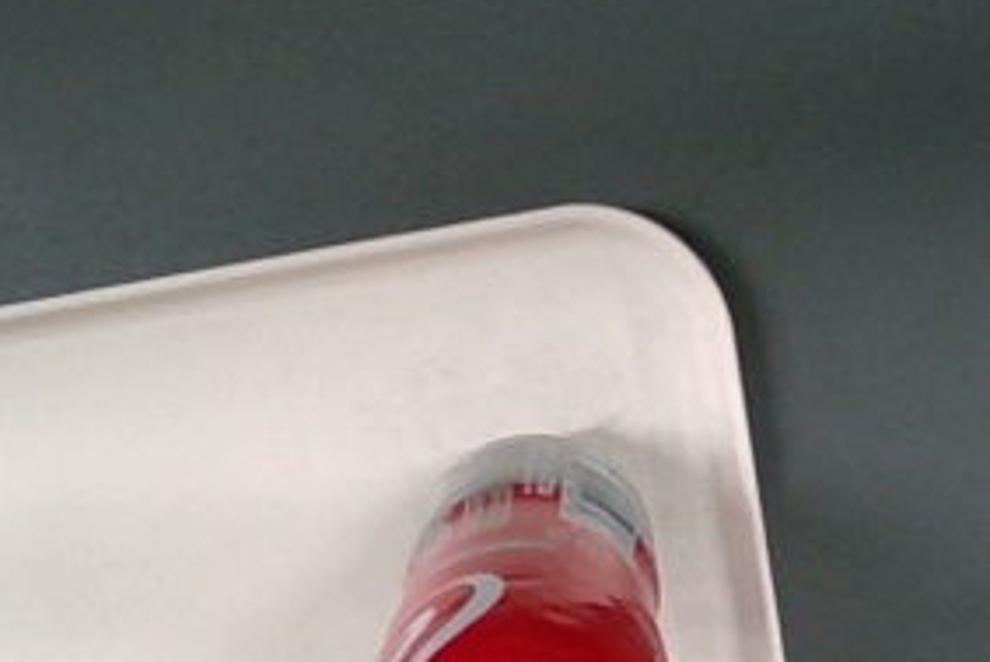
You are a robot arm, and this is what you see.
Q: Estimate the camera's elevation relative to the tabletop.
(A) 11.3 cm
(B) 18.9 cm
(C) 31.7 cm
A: (C) 31.7 cm
